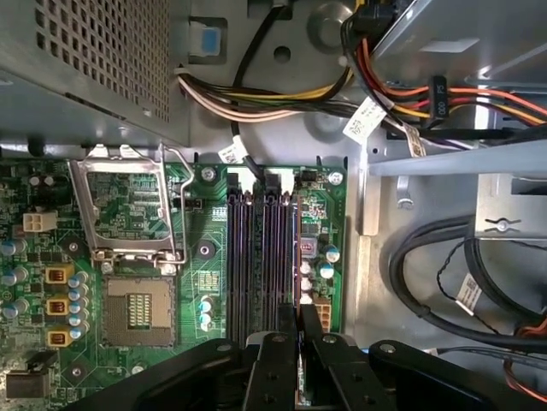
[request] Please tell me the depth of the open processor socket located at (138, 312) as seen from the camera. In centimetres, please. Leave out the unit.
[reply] 19
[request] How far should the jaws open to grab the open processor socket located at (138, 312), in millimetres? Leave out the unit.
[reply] 40
